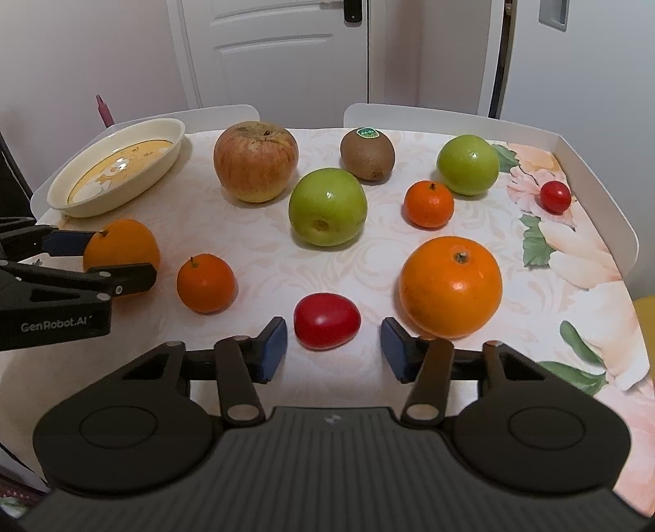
1. Suppose the large orange at (451, 283) is pushed on its left side, camera view. Does it slide toward the green apple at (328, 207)?
no
2. Taking error as where the robot ended minus where it should be, in image x increasing rightward: if it should be at the large orange at (451, 283) but ended at the green apple, is the error positive or negative?
negative
3. Suppose a person claims the large orange at (451, 283) is closer to the lens than the kiwi. Is that person right or wrong?
right
4. Suppose a sound pulse were emitted from the camera. Which would it hit later, the large orange at (451, 283) or the kiwi?
the kiwi
